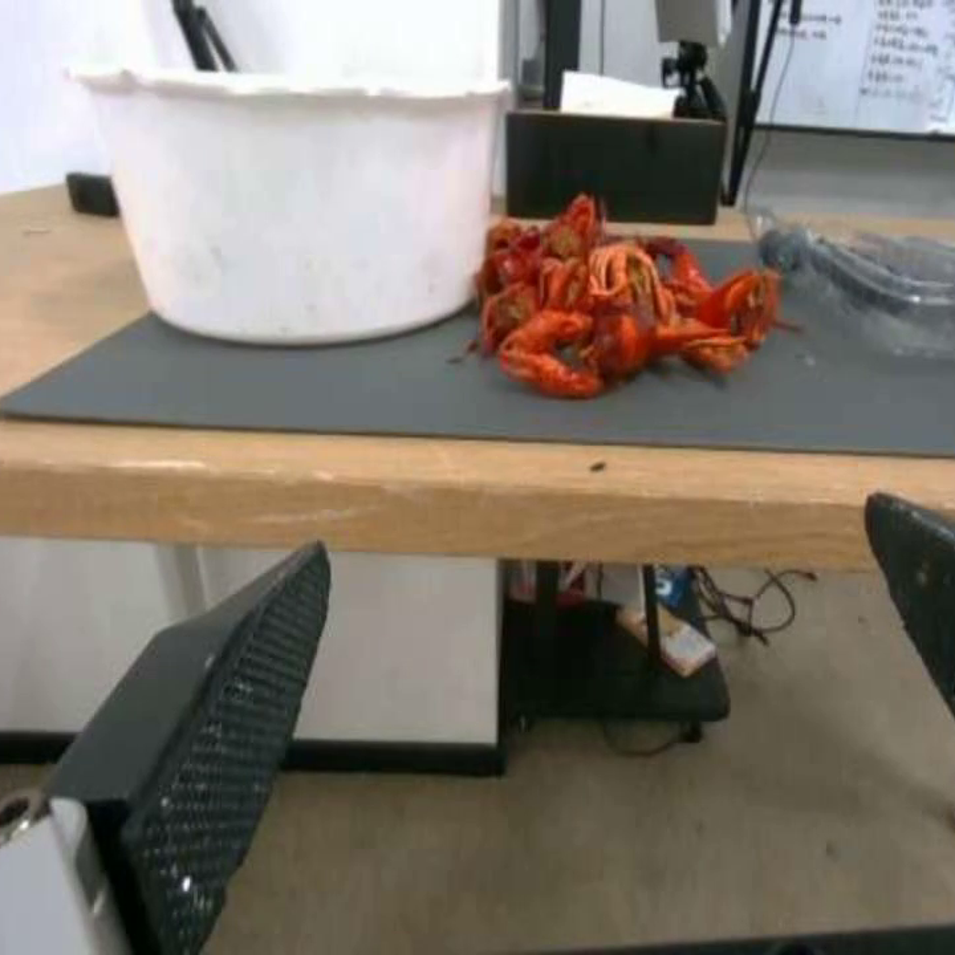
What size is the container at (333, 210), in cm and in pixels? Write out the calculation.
Actual size ≈ 18.1 cm
Endpoints: (120, 202), (489, 216)
Size in pixels = √((489 - 120)² + (216 - 202)²) = 369 px
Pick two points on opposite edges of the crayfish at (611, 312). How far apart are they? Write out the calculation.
Actual size ≈ 14.4 cm
Endpoints: (483, 261), (737, 364)
Size in pixels = √((737 - 483)² + (364 - 261)²) = 274 px
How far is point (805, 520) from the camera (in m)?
0.222
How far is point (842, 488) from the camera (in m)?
0.227
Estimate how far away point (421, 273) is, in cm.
32.5
